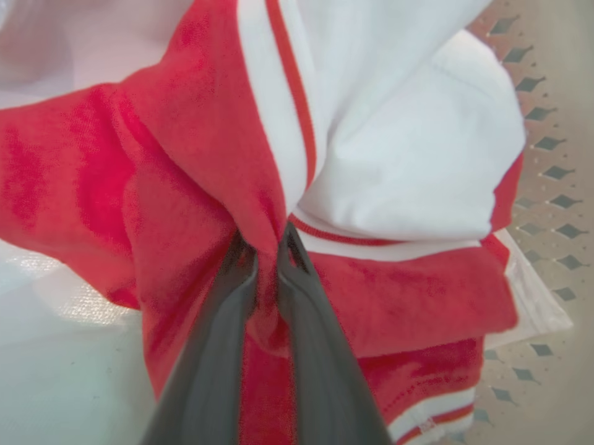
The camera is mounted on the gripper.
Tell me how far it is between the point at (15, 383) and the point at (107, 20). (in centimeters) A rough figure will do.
around 16 cm
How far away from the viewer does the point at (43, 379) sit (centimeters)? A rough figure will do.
around 12 cm
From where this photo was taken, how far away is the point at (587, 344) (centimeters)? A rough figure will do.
around 13 cm
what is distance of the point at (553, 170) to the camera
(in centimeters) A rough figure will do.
around 14 cm
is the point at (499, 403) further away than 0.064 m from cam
yes
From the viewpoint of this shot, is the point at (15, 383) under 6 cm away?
no
